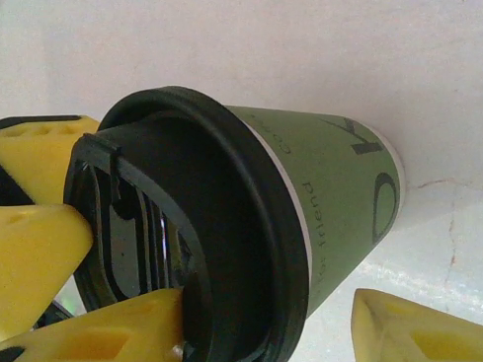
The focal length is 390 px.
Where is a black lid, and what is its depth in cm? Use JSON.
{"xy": [184, 199], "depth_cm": 7.9}
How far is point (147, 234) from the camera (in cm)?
9.4
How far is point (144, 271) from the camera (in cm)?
9.9
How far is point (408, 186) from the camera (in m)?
0.173
